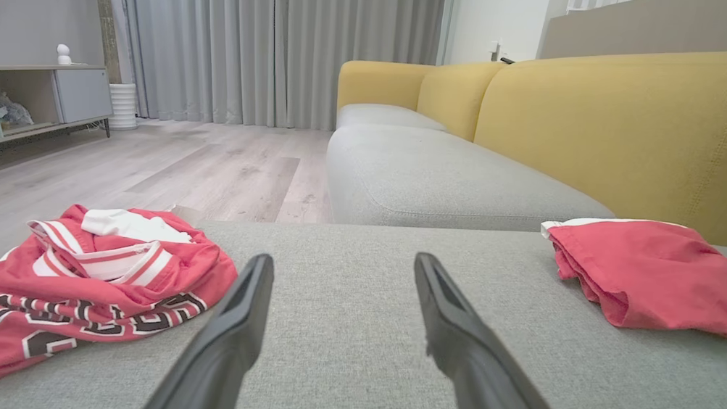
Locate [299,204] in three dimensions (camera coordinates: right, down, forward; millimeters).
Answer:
(-290, 0, 1613)

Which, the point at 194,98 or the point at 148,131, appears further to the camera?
the point at 194,98

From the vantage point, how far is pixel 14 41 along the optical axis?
6.838 ft

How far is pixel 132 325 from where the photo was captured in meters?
0.230

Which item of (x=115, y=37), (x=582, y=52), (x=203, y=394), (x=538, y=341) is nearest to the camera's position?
(x=203, y=394)

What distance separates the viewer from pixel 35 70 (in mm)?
1997

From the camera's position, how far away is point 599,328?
0.287 metres

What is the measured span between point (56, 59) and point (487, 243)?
3.275 m

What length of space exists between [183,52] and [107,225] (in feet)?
12.615

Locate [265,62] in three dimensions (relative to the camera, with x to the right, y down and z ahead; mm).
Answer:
(-964, -1401, 3558)

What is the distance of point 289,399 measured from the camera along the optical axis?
20.0 centimetres

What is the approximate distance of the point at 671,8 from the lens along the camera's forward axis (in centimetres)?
114.2

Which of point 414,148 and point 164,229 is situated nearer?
point 164,229

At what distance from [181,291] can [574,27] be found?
6.234ft

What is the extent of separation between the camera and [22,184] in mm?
1539

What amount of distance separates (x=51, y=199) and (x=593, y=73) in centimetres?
201.4

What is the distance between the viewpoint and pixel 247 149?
256.5 cm

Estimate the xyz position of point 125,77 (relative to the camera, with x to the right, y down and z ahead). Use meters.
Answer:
(-2.318, -1.239, 3.377)

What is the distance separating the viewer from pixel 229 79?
3577 millimetres

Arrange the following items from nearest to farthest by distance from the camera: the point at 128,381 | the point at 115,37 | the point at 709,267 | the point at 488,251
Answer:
the point at 128,381 → the point at 709,267 → the point at 488,251 → the point at 115,37

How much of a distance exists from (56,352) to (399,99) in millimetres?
2883

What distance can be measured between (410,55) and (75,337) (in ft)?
12.553
